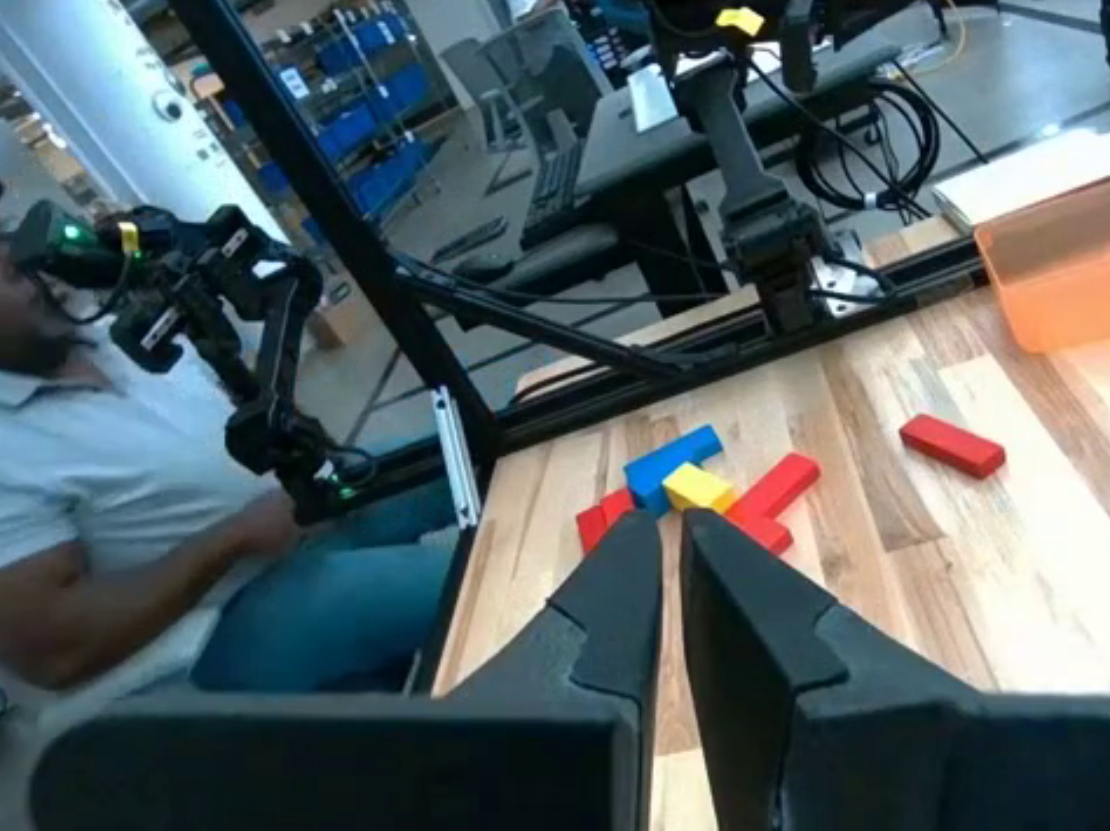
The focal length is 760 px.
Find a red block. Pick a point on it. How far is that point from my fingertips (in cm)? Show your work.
Where the fingertips would meet: pixel (666, 541), depth ≈ 10.9 cm
Red block: pixel (973, 455), depth ≈ 53.0 cm
Forward = object depth − fingertip depth = 53.0 − 10.9 = 42.1 cm
Right of the fingertips ≈ 25.6 cm
Down from the fingertips ≈ 1.2 cm
Distance = √(forward² + right² + down²) = √(42.1² + 25.6² + 1.2²) = 49.3 cm
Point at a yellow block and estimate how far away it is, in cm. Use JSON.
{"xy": [691, 488], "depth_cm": 61.6}
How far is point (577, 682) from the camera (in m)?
0.061
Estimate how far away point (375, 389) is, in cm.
354.1
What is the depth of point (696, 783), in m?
0.443
